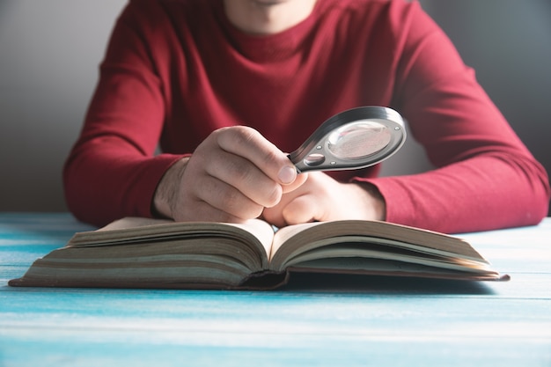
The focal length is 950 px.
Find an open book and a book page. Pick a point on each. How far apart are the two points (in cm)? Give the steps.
Open book: at (248, 256), depth ≈ 72.3 cm
Book page: at (175, 231), depth ≈ 74.2 cm
Gap across the image ≈ 6.0 cm
Depth gap = 74.2 - 72.3 = 1.9 cm
Total distance = sqrt(gap across the image^2 + depth gap^2) = sqrt(6.0^2 + 1.9^2) = 6.3 cm
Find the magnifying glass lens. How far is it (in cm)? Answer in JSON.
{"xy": [358, 139], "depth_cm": 76.5}
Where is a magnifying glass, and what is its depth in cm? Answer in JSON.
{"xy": [351, 140], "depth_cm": 76.5}
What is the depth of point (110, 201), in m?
1.036
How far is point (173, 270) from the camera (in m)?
0.725
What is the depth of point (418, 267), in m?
0.732
